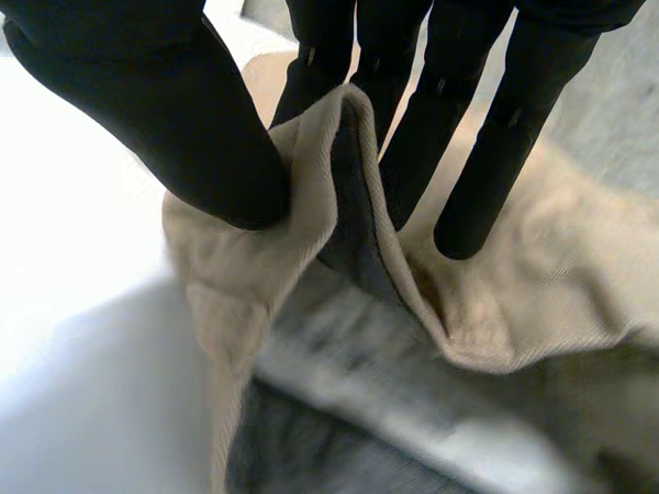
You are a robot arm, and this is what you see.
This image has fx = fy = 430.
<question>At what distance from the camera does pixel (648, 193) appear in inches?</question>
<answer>21.8</answer>
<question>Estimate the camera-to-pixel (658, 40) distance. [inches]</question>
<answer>20.2</answer>
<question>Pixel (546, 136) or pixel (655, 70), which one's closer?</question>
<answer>pixel (655, 70)</answer>
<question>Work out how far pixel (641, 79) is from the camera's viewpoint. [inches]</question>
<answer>20.9</answer>
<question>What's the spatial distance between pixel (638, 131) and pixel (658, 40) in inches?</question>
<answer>4.1</answer>
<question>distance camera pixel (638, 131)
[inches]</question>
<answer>21.4</answer>
